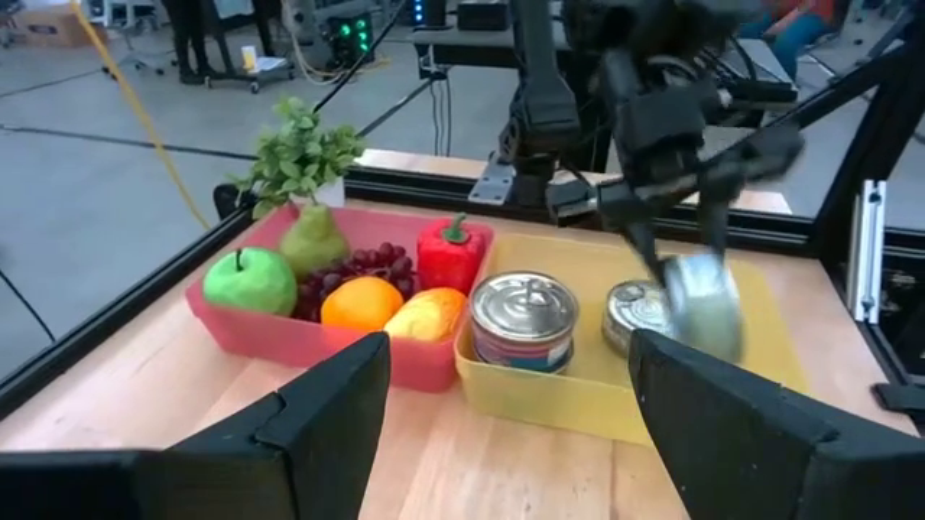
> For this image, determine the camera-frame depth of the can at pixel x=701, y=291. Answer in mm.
Roughly 332 millimetres from the viewpoint.
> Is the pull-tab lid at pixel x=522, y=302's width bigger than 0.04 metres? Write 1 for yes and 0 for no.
1
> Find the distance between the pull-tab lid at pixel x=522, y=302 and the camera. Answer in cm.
37.0 centimetres.
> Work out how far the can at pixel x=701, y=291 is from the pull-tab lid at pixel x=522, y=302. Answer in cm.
Roughly 13.0 centimetres in a straight line.
